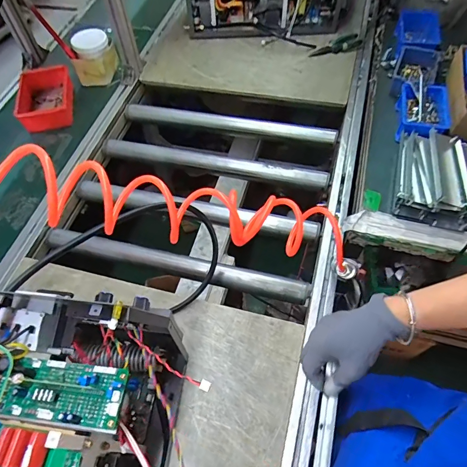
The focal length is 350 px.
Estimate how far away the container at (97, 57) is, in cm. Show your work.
Endpoints: (94, 27), (94, 87)
Actual size ≈ 17.1 cm
Size in pixels = 87 − 27 = 60 px
Depth = focal length × actual size ÷ size in pixels = 350 × 17.1 ÷ 60 = 99.8 cm
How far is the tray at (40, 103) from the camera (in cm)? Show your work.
Endpoints: (43, 67), (43, 132)
Actual size ≈ 18.1 cm
Size in pixels = 132 − 67 = 65 px
Depth = focal length × actual size ÷ size in pixels = 350 × 18.1 ÷ 65 = 97.5 cm
